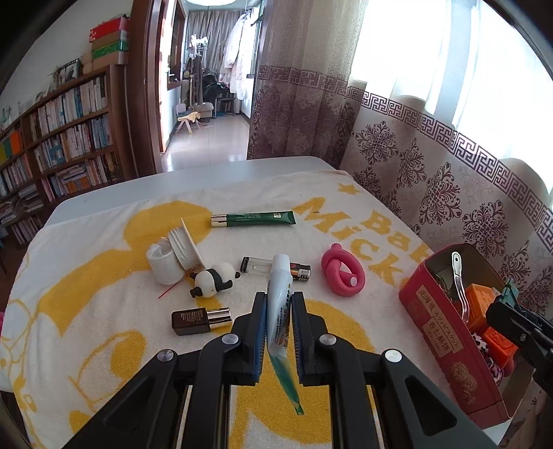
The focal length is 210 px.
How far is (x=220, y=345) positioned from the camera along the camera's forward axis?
0.075 meters

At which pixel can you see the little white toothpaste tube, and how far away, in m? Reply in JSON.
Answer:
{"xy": [279, 304], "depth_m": 0.116}

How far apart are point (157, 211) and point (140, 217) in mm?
34

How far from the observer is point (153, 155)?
4.011ft

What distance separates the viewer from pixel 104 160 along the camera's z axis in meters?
0.928

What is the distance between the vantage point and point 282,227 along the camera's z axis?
321mm

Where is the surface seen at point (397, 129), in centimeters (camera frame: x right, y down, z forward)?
(33.2, -32.3, 47.0)

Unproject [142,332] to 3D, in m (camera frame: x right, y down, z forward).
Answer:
(-0.144, 0.093, 0.175)

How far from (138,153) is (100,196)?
1069mm

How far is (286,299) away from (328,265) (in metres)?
0.140

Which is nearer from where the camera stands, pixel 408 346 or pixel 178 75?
pixel 408 346

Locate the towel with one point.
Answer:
(86, 294)

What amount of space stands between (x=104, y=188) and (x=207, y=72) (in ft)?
13.946

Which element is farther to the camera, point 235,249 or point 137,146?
point 137,146

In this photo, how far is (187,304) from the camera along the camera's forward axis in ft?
0.688

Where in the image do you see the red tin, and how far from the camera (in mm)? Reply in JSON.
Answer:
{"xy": [449, 332], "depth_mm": 158}

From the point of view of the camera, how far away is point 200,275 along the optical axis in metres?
0.211

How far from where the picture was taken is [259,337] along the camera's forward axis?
8.3 centimetres

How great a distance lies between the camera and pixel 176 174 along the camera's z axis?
17.44 inches

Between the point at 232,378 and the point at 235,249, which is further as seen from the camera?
the point at 235,249
